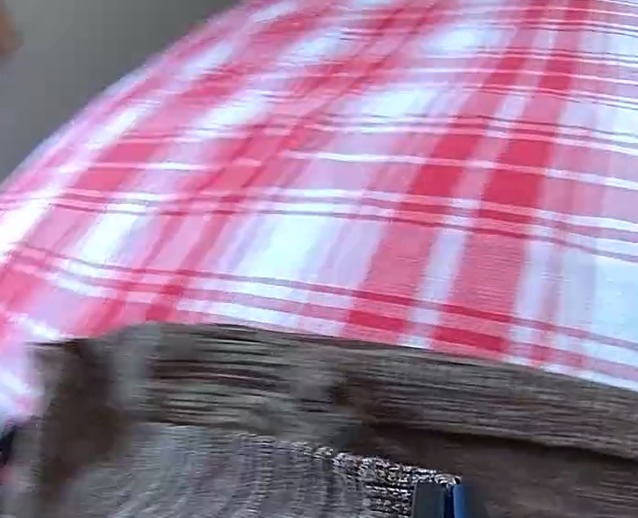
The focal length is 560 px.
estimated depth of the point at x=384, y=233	27.8 cm.
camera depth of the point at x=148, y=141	51.4 cm.
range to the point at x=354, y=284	25.7 cm.
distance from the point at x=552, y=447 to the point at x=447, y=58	38.5 cm.
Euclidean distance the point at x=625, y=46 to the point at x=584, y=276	30.5 cm.
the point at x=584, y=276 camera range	21.7 cm.
